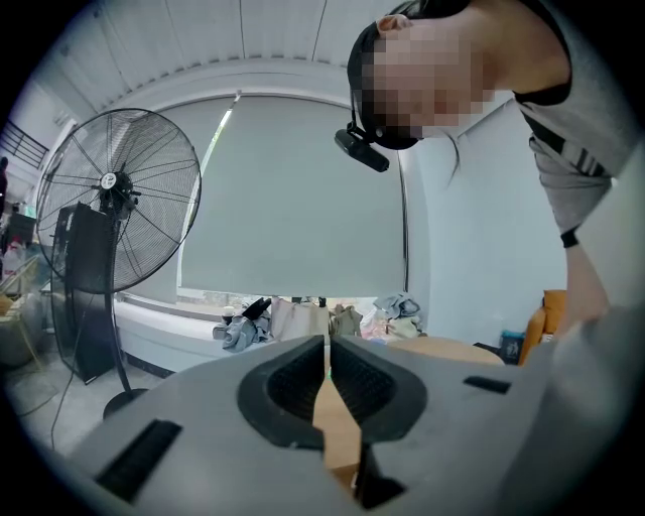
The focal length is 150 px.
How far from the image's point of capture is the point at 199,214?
87.7 centimetres

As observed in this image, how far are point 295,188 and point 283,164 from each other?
0.753 ft

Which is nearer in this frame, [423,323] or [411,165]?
[423,323]

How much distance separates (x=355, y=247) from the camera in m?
1.13

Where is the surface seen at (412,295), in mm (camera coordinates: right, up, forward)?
(761, -321, 1153)

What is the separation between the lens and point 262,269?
3.175 ft

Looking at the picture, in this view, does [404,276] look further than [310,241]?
Yes

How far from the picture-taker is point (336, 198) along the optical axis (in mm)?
1116

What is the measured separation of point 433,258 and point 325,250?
0.85m

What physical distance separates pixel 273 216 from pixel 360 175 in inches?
31.34

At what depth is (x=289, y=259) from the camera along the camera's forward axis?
1016 mm

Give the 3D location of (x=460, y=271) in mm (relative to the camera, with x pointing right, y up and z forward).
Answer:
(936, -93, 823)

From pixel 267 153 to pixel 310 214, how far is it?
609 mm

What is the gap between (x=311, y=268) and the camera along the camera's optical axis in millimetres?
1049

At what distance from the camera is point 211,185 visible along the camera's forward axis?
0.90 metres

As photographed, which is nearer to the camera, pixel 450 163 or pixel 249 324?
pixel 249 324

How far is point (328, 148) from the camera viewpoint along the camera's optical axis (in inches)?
44.23

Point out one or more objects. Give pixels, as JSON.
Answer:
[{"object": "standing fan", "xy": [116, 191]}]
